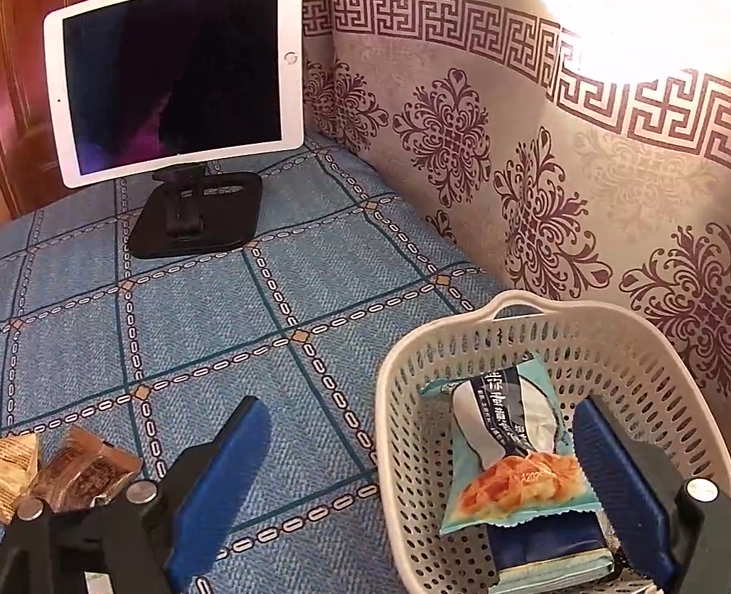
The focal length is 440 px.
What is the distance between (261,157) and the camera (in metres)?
0.52

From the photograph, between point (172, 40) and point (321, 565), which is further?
point (172, 40)

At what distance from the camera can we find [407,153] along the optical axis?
0.45 metres

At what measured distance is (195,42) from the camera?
300mm

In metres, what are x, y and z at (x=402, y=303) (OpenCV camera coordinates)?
(0.029, 0.005, 0.342)

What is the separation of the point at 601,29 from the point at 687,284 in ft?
0.57

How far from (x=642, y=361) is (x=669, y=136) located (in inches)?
5.10

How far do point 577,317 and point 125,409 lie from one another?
0.979 ft

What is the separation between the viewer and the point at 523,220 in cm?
29.9

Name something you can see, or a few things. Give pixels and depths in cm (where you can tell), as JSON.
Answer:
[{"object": "teal packet", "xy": [547, 577], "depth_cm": 14.4}, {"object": "light-blue snack bag", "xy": [512, 453], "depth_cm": 17.5}, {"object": "white perforated basket", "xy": [409, 503]}, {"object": "black stand", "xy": [190, 220], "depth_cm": 39.2}, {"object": "patterned curtain", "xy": [707, 247], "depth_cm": 20.9}]

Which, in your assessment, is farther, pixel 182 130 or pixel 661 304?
pixel 182 130

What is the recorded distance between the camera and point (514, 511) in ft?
0.54

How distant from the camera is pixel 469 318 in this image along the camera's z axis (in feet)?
0.75

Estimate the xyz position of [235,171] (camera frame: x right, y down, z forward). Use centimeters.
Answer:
(-16.1, -15.1, 50.2)

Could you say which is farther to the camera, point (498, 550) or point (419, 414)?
point (419, 414)

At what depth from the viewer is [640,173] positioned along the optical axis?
0.20 metres

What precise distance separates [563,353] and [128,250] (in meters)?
0.40

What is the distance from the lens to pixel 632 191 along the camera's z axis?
0.687 ft
